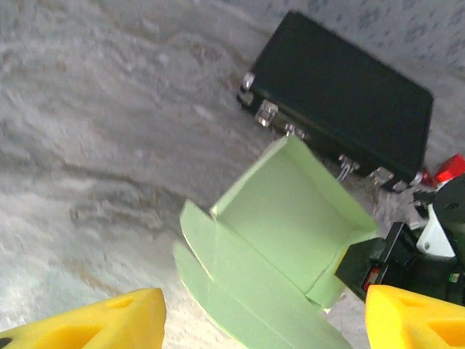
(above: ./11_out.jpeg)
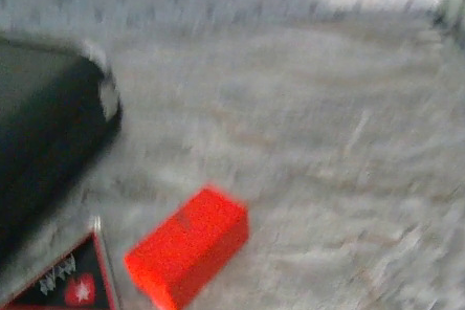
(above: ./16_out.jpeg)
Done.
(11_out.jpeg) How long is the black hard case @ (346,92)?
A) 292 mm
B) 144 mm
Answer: A
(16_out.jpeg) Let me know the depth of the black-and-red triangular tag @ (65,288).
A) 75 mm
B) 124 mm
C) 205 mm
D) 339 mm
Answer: C
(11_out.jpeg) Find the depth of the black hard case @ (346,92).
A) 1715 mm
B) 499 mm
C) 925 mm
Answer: B
